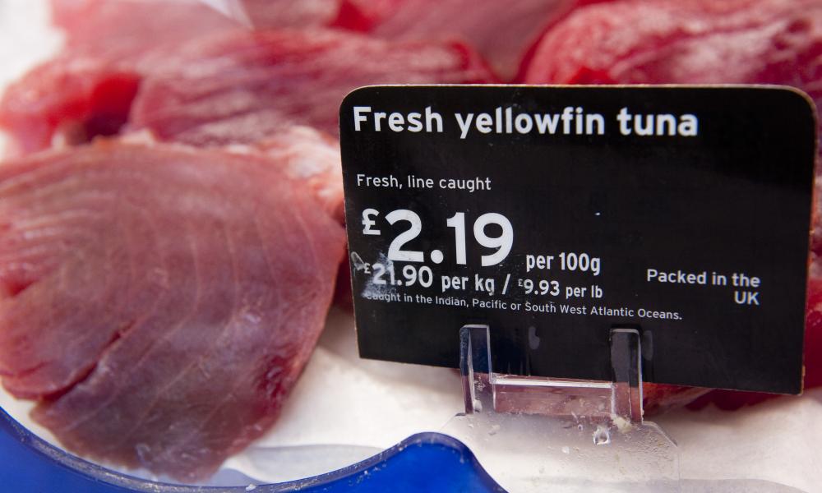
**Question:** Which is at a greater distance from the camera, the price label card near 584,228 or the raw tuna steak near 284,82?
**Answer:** The raw tuna steak

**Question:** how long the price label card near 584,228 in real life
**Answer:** 104 mm

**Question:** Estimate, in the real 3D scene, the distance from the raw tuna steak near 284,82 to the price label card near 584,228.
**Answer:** 143 mm

